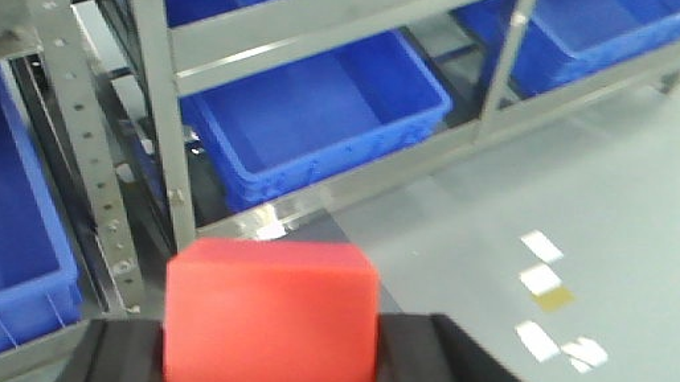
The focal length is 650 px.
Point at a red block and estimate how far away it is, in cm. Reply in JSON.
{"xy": [271, 324], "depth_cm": 10.4}
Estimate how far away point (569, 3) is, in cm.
150.2
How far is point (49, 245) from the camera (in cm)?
105.1
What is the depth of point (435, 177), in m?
1.409
